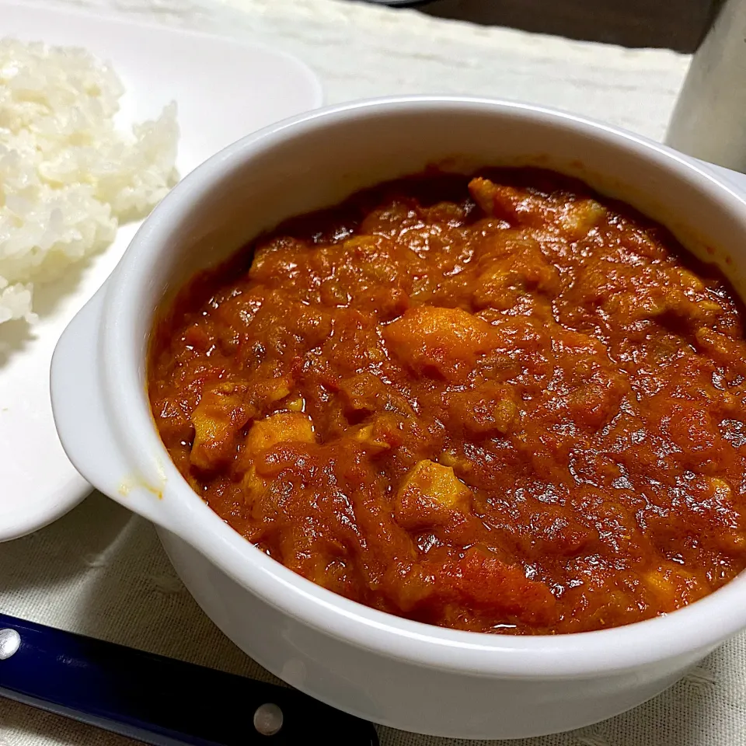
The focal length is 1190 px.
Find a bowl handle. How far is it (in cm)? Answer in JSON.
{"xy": [94, 416], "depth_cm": 22.8}
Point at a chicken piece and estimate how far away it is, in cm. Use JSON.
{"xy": [439, 339], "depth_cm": 26.7}
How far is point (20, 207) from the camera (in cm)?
34.6
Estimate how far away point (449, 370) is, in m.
0.265
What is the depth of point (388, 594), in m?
0.233
